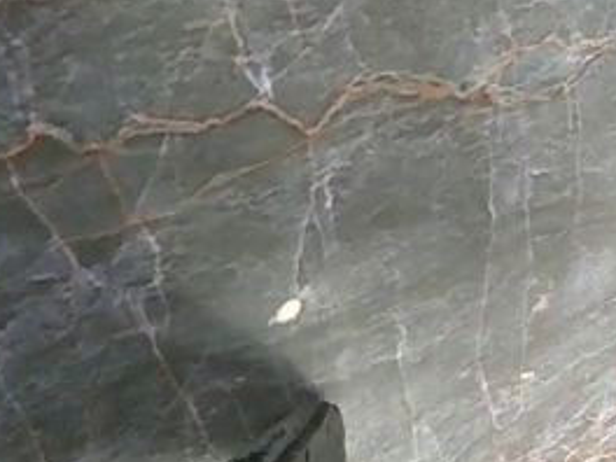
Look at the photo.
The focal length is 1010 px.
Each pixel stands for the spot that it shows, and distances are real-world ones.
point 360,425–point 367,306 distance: 2.2 centimeters
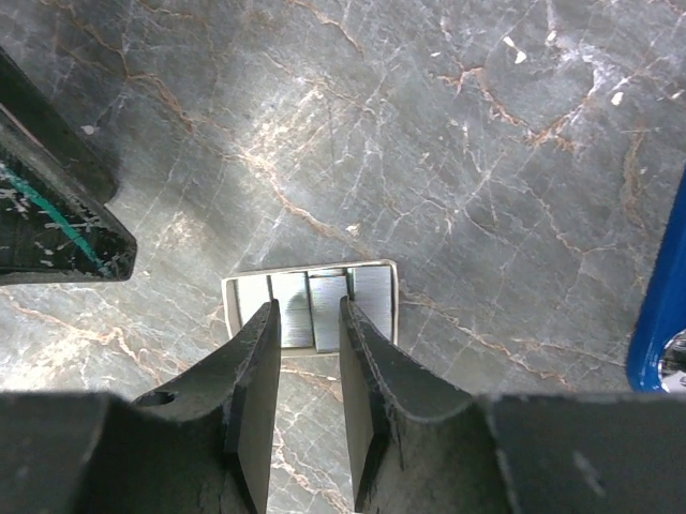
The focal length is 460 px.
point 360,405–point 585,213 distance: 10.7 centimeters
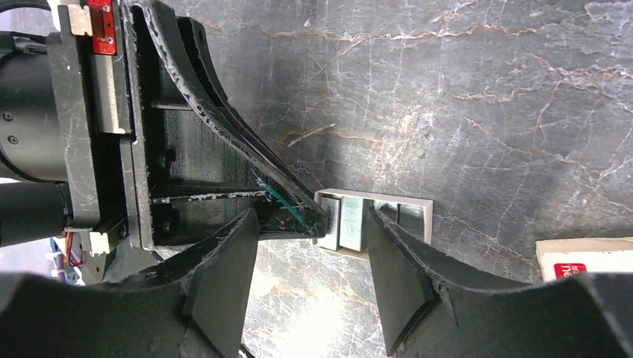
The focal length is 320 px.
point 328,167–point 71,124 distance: 11.2 centimeters
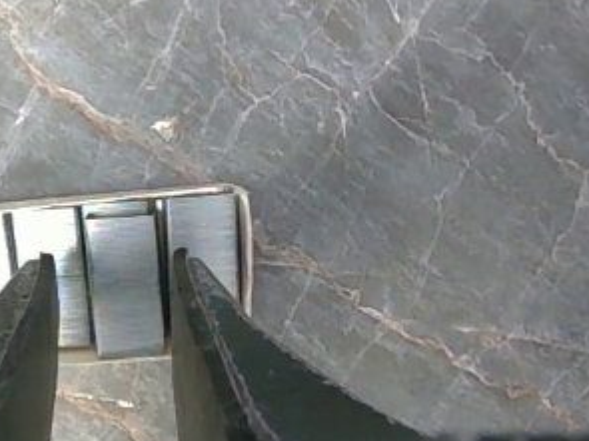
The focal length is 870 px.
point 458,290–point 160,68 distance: 6.8 centimeters
